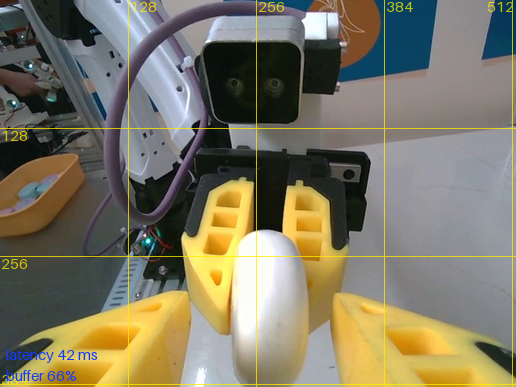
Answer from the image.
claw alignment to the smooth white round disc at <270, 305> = Right 0.1 inches and up 0.3 inches.
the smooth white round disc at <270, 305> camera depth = 3.3 inches.
